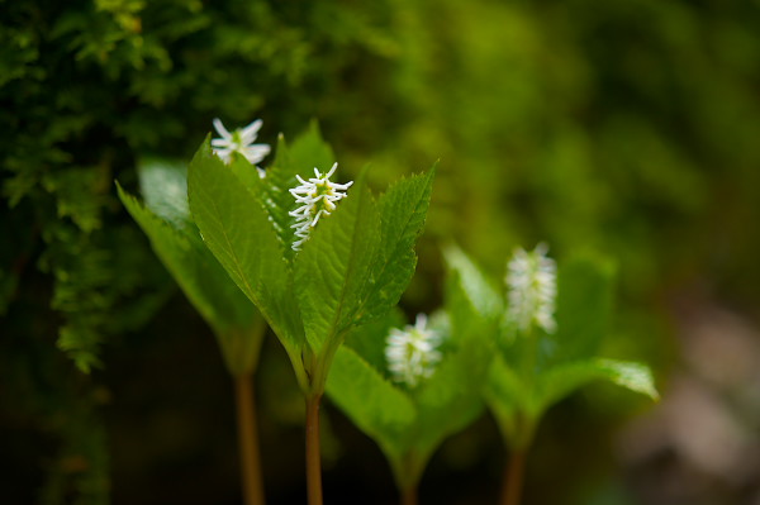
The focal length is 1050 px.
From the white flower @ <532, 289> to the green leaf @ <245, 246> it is 0.12m.
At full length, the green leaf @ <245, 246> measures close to 0.06m.
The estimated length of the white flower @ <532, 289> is 0.03m.
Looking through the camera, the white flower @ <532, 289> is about 0.36m away.
